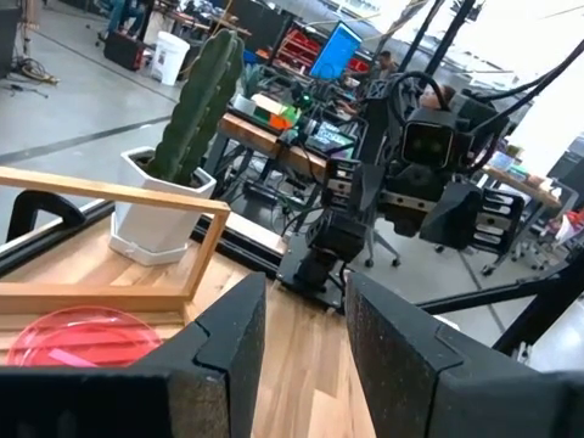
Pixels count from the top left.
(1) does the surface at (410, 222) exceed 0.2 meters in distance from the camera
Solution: yes
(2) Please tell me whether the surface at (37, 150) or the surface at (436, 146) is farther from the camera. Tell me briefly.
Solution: The surface at (37, 150) is further away.
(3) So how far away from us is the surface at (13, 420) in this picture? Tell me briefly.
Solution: Estimated at 0.033 meters.
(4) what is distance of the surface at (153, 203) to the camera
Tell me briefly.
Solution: I'd estimate 0.430 meters.
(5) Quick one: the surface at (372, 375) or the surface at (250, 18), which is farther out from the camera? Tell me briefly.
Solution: The surface at (250, 18) is the farther one.
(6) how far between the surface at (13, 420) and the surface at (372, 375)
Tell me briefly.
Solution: Roughly 0.068 meters.
